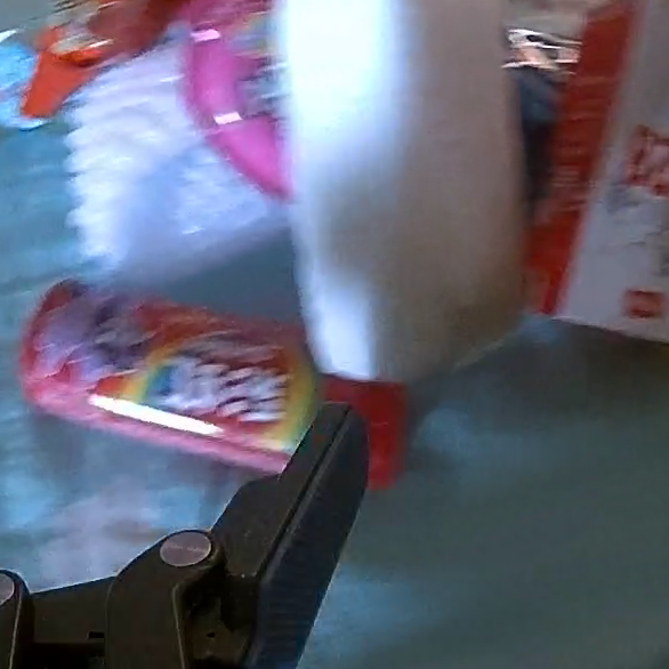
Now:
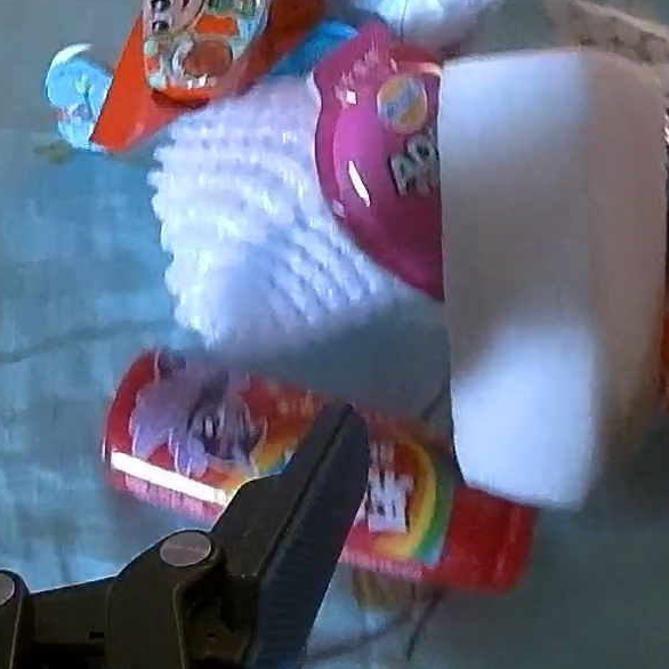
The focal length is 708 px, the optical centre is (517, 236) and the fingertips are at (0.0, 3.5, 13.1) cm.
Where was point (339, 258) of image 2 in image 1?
[229, 189]
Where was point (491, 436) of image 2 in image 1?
[342, 325]
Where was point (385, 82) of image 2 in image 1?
[246, 19]
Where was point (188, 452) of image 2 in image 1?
[92, 364]
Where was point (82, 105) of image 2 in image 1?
[11, 85]
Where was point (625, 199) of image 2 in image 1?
[451, 102]
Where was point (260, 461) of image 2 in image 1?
[152, 364]
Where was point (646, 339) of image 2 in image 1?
[493, 235]
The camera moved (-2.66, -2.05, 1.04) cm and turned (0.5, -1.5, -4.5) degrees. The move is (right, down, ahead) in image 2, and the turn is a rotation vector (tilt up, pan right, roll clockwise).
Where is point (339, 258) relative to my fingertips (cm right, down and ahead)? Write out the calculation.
Same point in image 1: (229, 189)
Lens distortion: too large to triangulate
Depth by eye ≈ 13.8 cm
Right of the camera = (x - centre x) * depth / focal length = (339 - 517) * 13.8 / 708 = -3.5 cm
Down from the camera = (y - centre y) * depth / focal length = (258 - 236) * 13.8 / 708 = 0.4 cm
From the fingertips = (right, down, depth) - fingertips = (-3.5, 0.4, 13.8) - (0.0, 3.5, 13.1) = (-3.5, -3.1, 0.7) cm
Would closing now pinch that exact spot? no
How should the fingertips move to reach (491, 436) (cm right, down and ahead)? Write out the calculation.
Same point in image 1: (342, 325)
Lens distortion: small
With the camera's turn undone = (342, 325) rotated by (-0.5, 1.5, 4.5) degrees = (355, 317)
Parallax in x = 355 - 491 = -136 px
Pixels from centre = 355 - 517 = -162 px
Depth = (focal length * move right - pixels from centre * move ahead) / parallax = (708 * (-2.66) - (-162) * 1.04) / (-136) = (-1883.28 - (-168.48)) / (-136) = -1714.8 / (-136) = 12.6 cm
Right of the camera = (x - centre x) * depth / focal length = (491 - 517) * 12.6 / 708 = -0.5 cm
Down from the camera = (y - centre y) * depth / focal length = (436 - 236) * 12.6 / 708 = 3.6 cm
From the fingertips = (right, down, depth) - fingertips = (-0.5, 3.6, 12.6) - (0.0, 3.5, 13.1) = (-0.5, 0.1, -0.5) cm
Would closing now pinch that exact spot? yes
